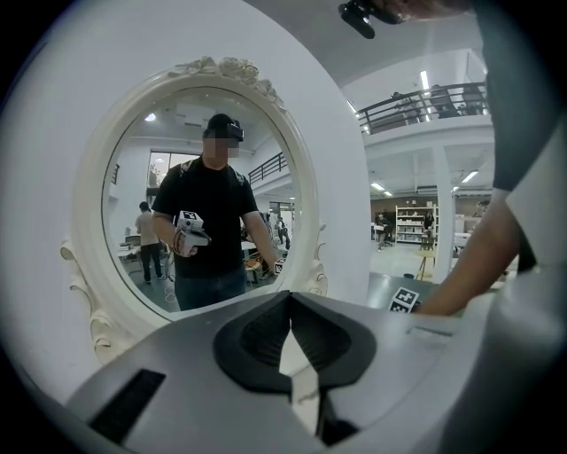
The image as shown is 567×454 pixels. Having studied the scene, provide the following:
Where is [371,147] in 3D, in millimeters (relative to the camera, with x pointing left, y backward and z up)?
(-1799, -2309, 1673)

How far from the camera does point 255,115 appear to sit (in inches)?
12.32

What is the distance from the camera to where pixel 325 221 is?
0.449 meters

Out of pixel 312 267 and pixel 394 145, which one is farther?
pixel 394 145

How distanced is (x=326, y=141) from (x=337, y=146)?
0.112 meters

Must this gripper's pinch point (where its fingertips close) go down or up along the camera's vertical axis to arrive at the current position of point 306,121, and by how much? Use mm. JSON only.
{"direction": "up", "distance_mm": 418}

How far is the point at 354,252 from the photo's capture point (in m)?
0.676

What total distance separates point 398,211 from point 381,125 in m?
4.340

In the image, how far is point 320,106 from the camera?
0.463m

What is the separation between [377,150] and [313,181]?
9.811 feet

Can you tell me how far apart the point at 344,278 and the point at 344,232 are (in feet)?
0.740

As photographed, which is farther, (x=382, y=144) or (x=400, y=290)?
(x=382, y=144)

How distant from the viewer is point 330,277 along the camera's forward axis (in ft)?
1.602

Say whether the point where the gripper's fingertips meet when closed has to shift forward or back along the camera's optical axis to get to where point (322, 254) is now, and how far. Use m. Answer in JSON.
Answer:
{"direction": "forward", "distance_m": 0.329}

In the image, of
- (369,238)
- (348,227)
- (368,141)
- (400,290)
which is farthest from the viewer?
(368,141)

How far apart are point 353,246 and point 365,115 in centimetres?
367.5

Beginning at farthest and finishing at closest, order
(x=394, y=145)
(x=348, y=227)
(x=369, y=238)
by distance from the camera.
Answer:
1. (x=394, y=145)
2. (x=369, y=238)
3. (x=348, y=227)

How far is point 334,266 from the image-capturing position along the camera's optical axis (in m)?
0.506

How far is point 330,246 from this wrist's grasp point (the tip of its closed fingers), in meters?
0.393

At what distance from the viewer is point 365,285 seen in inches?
35.06

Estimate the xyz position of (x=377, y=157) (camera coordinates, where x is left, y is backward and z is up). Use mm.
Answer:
(-1944, -2340, 1477)

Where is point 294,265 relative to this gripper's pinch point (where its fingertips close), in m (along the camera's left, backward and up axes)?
(-0.015, -0.269, -0.061)

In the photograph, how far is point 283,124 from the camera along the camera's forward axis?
1.053ft

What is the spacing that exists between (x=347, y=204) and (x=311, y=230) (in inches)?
12.36

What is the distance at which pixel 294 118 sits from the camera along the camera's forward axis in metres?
0.339

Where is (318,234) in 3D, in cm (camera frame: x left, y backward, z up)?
(-10.0, -41.1, -2.5)
